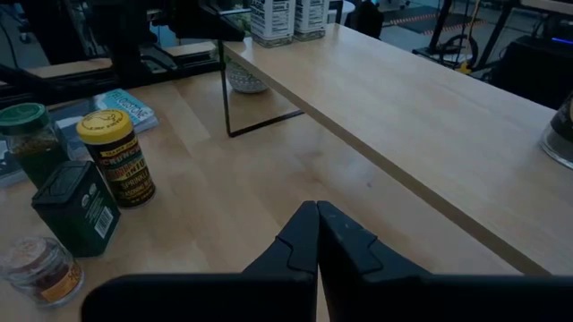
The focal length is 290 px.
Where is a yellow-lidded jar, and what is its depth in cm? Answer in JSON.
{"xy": [104, 128], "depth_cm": 27.9}
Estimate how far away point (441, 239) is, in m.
0.335
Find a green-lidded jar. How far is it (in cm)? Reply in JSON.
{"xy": [37, 142], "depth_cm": 29.7}
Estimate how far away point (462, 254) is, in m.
0.321
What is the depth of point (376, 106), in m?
0.266
